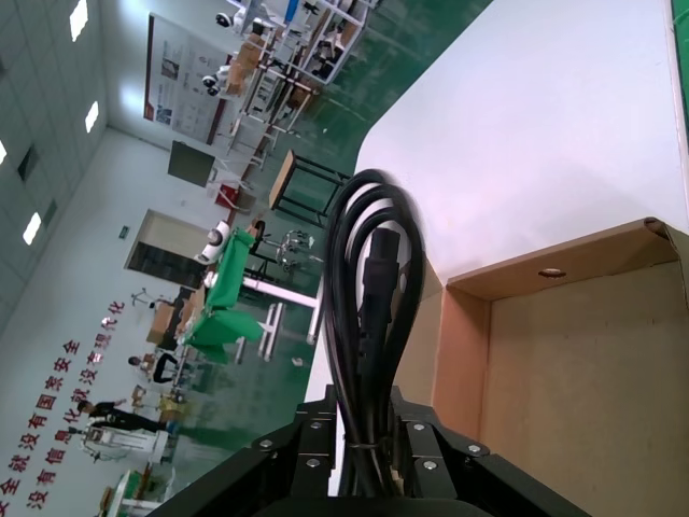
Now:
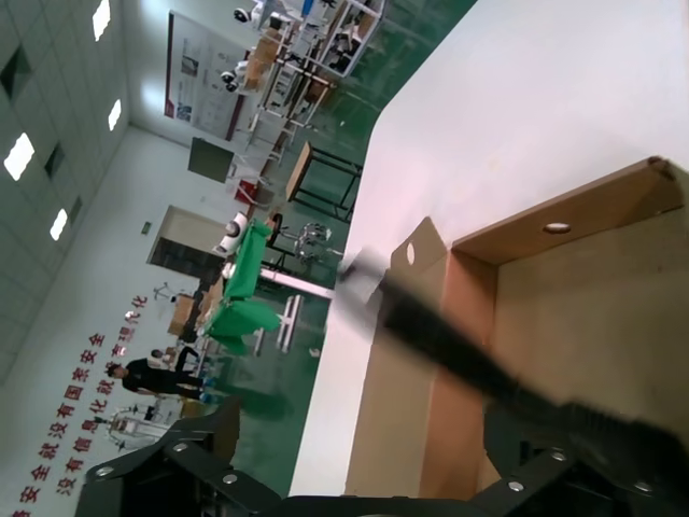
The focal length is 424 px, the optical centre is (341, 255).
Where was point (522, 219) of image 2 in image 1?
[519, 263]
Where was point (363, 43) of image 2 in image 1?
[346, 51]
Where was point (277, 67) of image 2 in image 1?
[259, 72]
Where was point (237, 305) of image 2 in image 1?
[219, 314]
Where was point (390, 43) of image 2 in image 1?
[372, 52]
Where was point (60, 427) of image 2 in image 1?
[32, 438]
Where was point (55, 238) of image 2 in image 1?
[28, 242]
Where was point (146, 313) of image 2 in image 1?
[124, 320]
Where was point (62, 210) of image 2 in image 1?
[36, 214]
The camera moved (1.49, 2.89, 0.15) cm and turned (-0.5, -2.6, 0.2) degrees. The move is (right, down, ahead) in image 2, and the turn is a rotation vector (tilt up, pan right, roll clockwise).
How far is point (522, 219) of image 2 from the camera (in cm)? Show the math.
Match in image 1: (519, 263)
Lens distortion: small
With the camera's turn undone = (519, 263) rotated by (0.5, 2.6, -0.2) degrees = (542, 259)
Disparity in y = 259 - 219 = 40 px
Pixels from centre = 259 - 255 = 4 px
Depth = (focal length × move down - pixels from centre × move ahead) / disparity = (424 × 2.89 - 4 × 0.15) / 40 = (1225.36 - 0.6) / 40 = 1224.76 / 40 = 30.6 cm
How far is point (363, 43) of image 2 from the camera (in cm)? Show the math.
Match in image 1: (346, 51)
Lens distortion: small
With the camera's turn undone = (346, 51) rotated by (0.5, 2.6, -0.2) degrees = (365, 46)
Disparity in y = 46 - 43 = 3 px, too small to triangulate
Depth by eye ≈ 421.3 cm
